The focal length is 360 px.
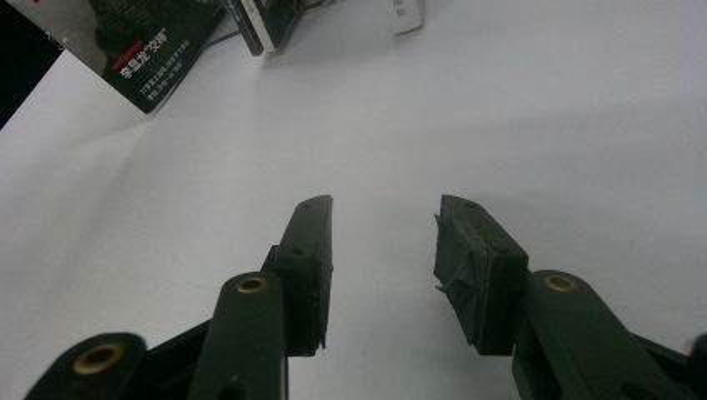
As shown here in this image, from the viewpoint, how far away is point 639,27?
0.138 metres

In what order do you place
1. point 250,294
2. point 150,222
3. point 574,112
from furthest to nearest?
point 150,222 → point 574,112 → point 250,294

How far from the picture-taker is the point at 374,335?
0.127 m

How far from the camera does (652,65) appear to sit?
12.9 cm

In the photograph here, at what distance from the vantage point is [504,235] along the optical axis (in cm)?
7.7

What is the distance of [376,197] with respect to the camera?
15.5 centimetres

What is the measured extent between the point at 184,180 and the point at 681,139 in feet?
0.786

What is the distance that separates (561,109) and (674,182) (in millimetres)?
44

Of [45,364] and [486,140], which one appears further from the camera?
[45,364]

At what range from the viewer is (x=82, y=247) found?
0.245 m

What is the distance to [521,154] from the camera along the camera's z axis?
13.5 centimetres

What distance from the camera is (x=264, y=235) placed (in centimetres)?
17.4

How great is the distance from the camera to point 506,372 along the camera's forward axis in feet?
0.342

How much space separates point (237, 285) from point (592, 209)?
4.32 inches

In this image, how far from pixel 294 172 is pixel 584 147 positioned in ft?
0.415

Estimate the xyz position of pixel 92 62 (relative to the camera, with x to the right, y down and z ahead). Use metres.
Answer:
(-0.179, -0.095, 0.247)

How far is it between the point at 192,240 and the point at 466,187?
0.145 m

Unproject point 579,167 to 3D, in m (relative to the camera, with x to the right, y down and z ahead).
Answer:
(0.077, -0.011, 0.123)

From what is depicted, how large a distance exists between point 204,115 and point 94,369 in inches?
9.21

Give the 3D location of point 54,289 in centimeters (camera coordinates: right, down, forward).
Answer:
(-19.5, 5.8, 23.5)

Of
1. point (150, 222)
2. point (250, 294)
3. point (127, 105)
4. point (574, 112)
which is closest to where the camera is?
point (250, 294)

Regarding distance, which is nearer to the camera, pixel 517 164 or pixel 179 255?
pixel 517 164

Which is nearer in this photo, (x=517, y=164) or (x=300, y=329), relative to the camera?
(x=300, y=329)
